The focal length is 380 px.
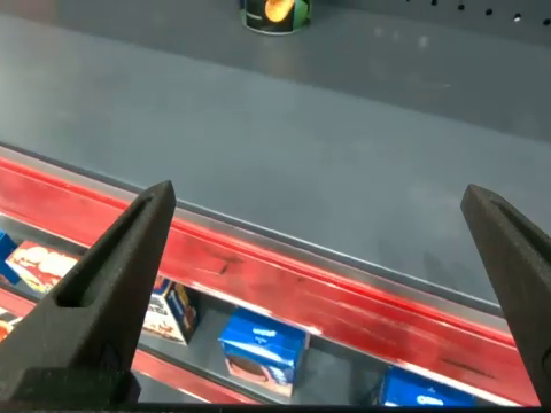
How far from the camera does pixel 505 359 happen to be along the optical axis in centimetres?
16.1

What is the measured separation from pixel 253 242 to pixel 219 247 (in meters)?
0.017

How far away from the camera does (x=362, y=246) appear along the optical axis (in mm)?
183

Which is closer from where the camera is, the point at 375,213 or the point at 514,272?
the point at 514,272

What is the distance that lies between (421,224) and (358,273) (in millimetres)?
46

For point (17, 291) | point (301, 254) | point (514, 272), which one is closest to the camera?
point (514, 272)

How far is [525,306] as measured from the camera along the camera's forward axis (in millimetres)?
88

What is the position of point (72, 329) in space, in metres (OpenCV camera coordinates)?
(-0.037, 0.023, 0.071)

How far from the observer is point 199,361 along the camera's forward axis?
52.4cm

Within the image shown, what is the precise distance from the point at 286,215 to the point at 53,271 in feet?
1.437

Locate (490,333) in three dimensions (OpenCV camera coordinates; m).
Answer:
(0.093, 0.055, 0.158)

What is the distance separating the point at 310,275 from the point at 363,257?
0.027 metres

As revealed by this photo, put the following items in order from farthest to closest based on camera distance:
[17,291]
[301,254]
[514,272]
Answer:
1. [17,291]
2. [301,254]
3. [514,272]

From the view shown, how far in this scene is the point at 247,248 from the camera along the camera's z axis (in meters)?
0.185

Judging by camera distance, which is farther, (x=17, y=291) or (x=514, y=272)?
(x=17, y=291)

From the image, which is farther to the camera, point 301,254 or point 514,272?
point 301,254

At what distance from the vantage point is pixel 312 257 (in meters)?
0.180

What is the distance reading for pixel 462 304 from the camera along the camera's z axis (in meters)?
0.164

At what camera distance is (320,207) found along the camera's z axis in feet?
0.653

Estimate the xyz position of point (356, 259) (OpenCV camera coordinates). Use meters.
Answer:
(0.038, 0.025, 0.178)

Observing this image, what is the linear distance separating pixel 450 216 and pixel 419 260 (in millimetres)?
35

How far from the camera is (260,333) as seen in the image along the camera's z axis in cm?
42.4

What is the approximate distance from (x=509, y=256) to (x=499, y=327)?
83 millimetres
